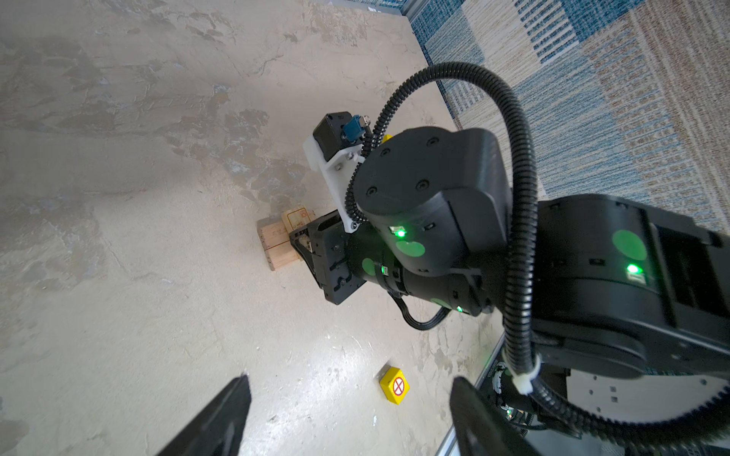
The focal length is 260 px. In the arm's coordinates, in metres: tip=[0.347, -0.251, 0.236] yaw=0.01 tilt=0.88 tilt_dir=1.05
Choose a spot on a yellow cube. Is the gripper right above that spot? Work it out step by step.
Yellow cube: pixel (394, 383)
Where the gripper would land: (240, 319)
Offset right in the picture ≈ 0.198 m
Offset up in the picture ≈ -0.086 m
Picture right, in the arm's axes = (cos(yaw), sin(yaw)) = (cos(0.01), sin(0.01)) = (1.000, 0.010)
Picture up, in the arm's axes = (-sin(yaw), cos(yaw)) = (-0.010, 1.000)
Move = offset right * picture right + offset up * picture up = 0.198 * (1.000, 0.010) + (-0.086) * (-0.010, 1.000) = (0.199, -0.084) m
Target = tip + move = (0.347, -0.251) + (0.199, -0.084) = (0.546, -0.335) m
Length of the move = sqrt(0.199^2 + (-0.084)^2) = 0.216 m
Lined up (within 0.02 m)? 0.216 >= 0.02, so no
